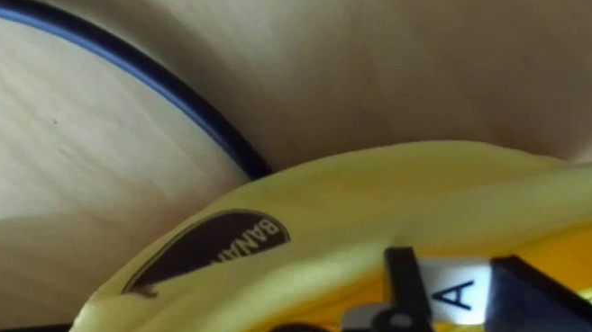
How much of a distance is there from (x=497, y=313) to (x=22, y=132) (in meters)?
0.15

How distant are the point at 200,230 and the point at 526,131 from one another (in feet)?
0.42

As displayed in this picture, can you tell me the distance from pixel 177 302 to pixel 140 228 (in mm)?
72

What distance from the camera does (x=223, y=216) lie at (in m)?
0.18

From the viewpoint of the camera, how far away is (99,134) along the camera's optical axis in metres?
0.21

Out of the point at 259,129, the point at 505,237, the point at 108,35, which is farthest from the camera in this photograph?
the point at 259,129

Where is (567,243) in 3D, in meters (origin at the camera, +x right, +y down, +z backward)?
(0.071, 0.020, -0.167)

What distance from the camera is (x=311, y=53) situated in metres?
0.22

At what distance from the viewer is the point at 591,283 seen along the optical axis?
16.4 centimetres

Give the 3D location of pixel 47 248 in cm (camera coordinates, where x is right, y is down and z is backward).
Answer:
(-7.9, 2.7, -21.5)

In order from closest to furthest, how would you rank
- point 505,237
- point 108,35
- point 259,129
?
point 505,237
point 108,35
point 259,129

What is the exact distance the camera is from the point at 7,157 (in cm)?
20.6

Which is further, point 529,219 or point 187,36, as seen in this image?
point 187,36

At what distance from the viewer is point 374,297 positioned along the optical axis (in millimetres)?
159

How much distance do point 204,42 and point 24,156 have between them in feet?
0.21

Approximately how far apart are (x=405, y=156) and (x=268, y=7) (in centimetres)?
6.3

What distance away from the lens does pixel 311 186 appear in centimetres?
18.9

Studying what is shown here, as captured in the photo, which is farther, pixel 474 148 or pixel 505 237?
pixel 474 148

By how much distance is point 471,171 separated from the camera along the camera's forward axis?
0.19m

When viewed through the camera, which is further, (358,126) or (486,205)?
(358,126)

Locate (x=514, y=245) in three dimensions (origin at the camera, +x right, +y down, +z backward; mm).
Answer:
(56, 20, -165)

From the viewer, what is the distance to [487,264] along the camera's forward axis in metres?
0.16

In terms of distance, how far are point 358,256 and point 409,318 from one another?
0.03 m
